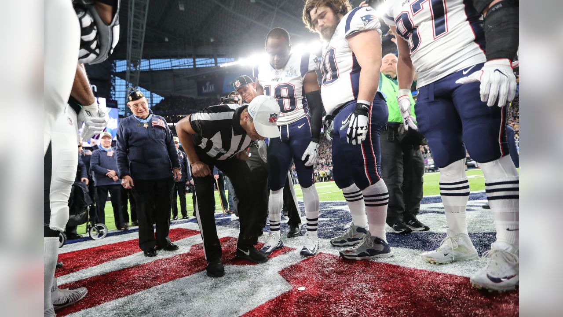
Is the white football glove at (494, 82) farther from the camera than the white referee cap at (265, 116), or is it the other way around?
The white referee cap, it's more distant.
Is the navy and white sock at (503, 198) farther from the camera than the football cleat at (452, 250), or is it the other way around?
The football cleat, it's more distant.
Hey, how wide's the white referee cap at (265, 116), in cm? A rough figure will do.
16 cm or so.
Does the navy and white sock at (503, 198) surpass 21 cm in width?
no
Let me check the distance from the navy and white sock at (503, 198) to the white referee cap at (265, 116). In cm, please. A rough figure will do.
Around 114 cm.
